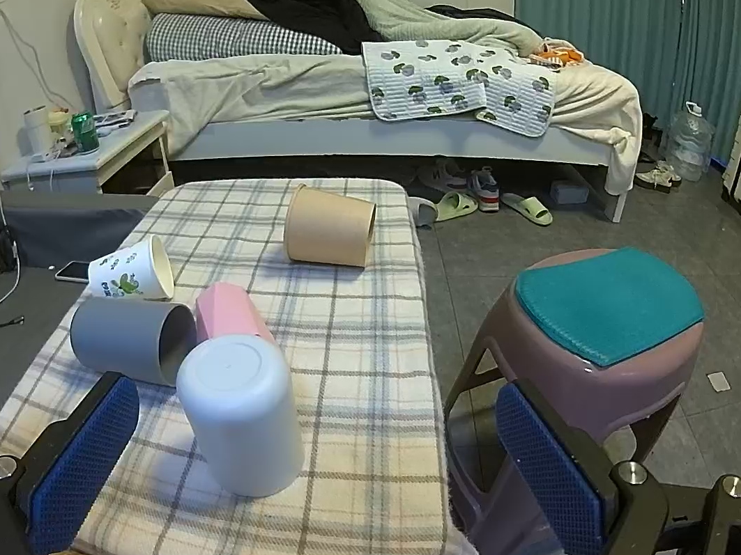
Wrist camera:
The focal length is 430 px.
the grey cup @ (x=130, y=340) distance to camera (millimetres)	311
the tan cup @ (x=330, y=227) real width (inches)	3.6
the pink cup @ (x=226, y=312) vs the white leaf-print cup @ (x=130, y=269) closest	pink cup
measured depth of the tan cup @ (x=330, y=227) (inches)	17.4
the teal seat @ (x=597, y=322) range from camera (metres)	0.433
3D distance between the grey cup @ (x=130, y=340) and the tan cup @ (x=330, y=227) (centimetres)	22.7
